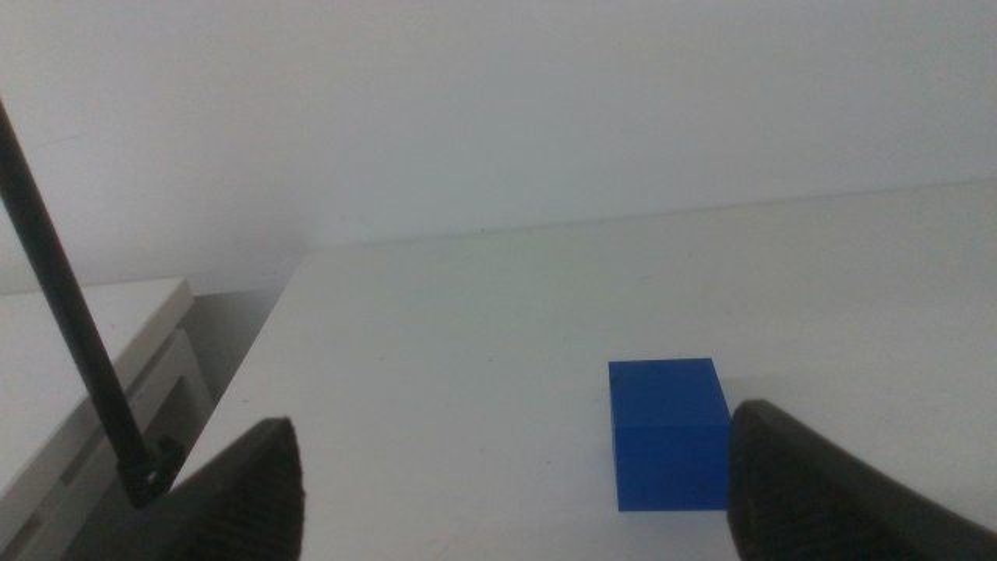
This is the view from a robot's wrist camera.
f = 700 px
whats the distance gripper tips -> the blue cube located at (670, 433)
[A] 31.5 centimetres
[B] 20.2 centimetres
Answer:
B
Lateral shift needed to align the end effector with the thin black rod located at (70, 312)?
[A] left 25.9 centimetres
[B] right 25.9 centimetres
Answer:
A
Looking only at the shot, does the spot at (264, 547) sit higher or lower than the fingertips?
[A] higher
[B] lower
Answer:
B
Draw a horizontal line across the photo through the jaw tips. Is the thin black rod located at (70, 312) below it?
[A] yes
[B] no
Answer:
B
